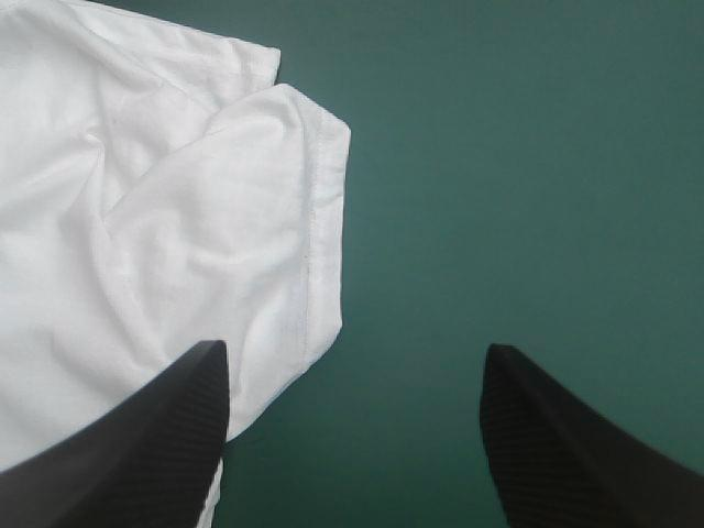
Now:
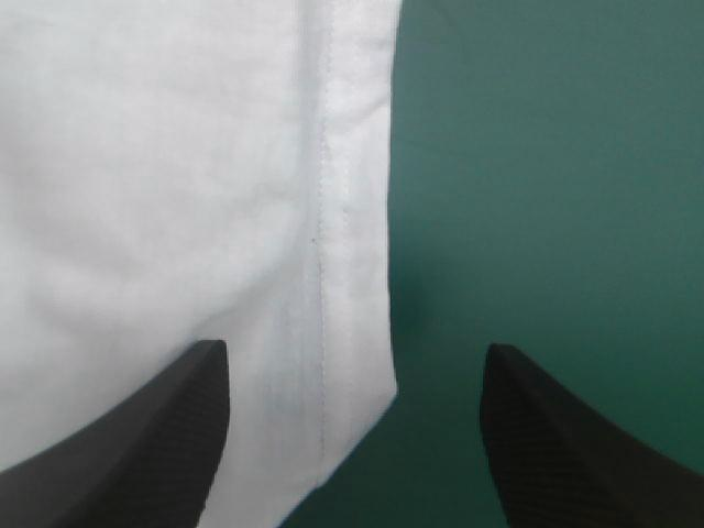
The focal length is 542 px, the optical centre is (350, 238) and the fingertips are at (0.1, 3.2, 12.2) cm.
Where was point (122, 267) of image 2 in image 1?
[224, 252]
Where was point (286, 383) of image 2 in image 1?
[290, 318]
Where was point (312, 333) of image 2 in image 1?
[303, 295]
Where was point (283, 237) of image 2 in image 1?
[292, 247]
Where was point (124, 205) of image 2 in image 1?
[228, 227]
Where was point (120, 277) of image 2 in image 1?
[225, 255]
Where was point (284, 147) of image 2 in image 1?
[295, 207]
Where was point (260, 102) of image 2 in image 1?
[287, 189]
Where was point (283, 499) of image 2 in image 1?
[284, 371]
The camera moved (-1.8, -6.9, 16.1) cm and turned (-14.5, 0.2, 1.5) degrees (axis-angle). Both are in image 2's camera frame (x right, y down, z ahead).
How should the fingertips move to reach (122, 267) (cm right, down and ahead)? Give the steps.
Same point in image 1: (224, 252)
Lens distortion: small
Without the rotation = (224, 252) rotated by (14.5, -0.2, -1.5) degrees = (217, 116)
Disparity in y = 116 - 267 = -151 px
Pixels from centre = 116 - 238 = -122 px
Depth = (focal length · move down - pixels from centre · move ahead) / disparity = (542 · (-6.9) - (-122) · 16.1) / (-151) = (-3739.8 - (-1964.2)) / (-151) = -1775.6 / (-151) = 11.8 cm
Right of the camera = (x - centre x) · depth / focal length = (122 - 350) · 11.8 / 542 = -5.0 cm
Down from the camera = (y - centre y) · depth / focal length = (267 - 238) · 11.8 / 542 = 0.6 cm
From the fingertips = (right, down, depth) - fingertips = (-5.0, 0.6, 11.8) - (0.1, 3.2, 12.2) = (-5.1, -2.6, -0.4) cm
Would closing now pinch that exact spot? no
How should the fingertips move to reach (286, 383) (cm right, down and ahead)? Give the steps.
Same point in image 1: (290, 318)
Lens distortion: small
Without the rotation = (290, 318) rotated by (14.5, -0.2, -1.5) degrees = (289, 182)
Disparity in y = 182 - 383 = -201 px
Pixels from centre = 182 - 238 = -56 px
Depth = (focal length · move down - pixels from centre · move ahead) / disparity = (542 · (-6.9) - (-56) · 16.1) / (-201) = (-3739.8 - (-901.6)) / (-201) = -2838.2 / (-201) = 14.1 cm
Right of the camera = (x - centre x) · depth / focal length = (286 - 350) · 14.1 / 542 = -1.7 cm
Down from the camera = (y - centre y) · depth / focal length = (383 - 238) · 14.1 / 542 = 3.8 cm
From the fingertips = (right, down, depth) - fingertips = (-1.7, 3.8, 14.1) - (0.1, 3.2, 12.2) = (-1.8, 0.6, 1.9) cm
Would closing now pinch that exact spot? no
